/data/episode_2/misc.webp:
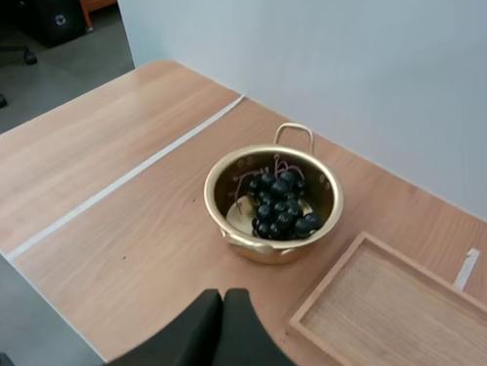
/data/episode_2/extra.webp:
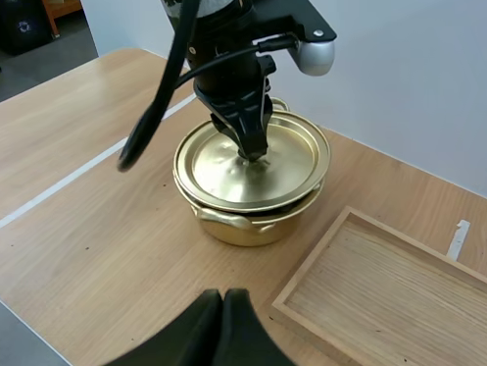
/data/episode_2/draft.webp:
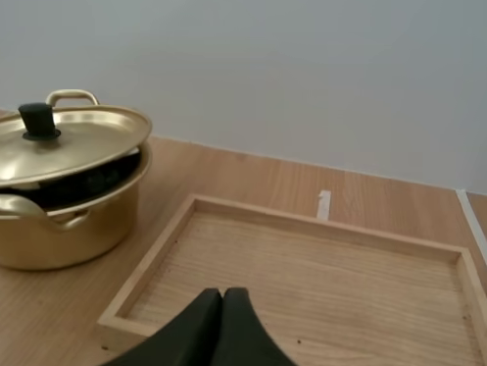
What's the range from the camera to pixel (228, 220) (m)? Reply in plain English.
The range from the camera to pixel (228, 220) is 0.362 meters.

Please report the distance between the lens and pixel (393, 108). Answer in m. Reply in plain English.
Pixel (393, 108) is at a depth of 0.427 meters.

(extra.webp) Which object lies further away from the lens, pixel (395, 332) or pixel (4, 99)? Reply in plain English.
Of the pair pixel (395, 332) and pixel (4, 99), the one farther out is pixel (4, 99).

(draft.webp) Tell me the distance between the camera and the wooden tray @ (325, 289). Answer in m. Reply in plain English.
In camera coordinates, the wooden tray @ (325, 289) has a depth of 0.294 meters.

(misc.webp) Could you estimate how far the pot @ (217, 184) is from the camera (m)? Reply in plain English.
The pot @ (217, 184) has a depth from the camera of 0.469 meters.

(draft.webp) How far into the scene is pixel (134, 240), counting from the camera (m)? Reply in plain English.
From where the picture was taken, pixel (134, 240) is about 0.345 meters away.

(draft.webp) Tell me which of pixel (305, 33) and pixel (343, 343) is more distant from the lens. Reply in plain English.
Out of pixel (305, 33) and pixel (343, 343), the one further from the camera is pixel (305, 33).

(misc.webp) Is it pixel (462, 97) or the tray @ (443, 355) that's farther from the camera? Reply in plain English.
Of pixel (462, 97) and the tray @ (443, 355), the more remote from the camera is pixel (462, 97).

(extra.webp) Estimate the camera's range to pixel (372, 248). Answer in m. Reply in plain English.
The image puts pixel (372, 248) at a depth of 0.416 meters.

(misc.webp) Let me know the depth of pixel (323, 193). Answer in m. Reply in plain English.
Pixel (323, 193) sits 0.480 meters from the camera.

